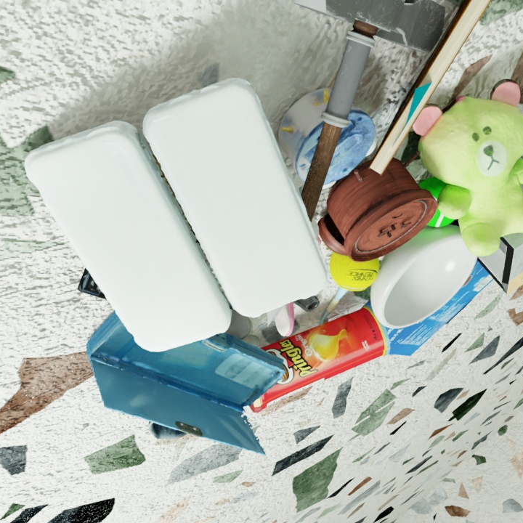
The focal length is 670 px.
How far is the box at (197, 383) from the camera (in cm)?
75.1
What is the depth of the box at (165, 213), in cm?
54.4
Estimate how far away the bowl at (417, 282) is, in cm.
93.9
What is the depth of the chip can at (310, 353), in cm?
96.3
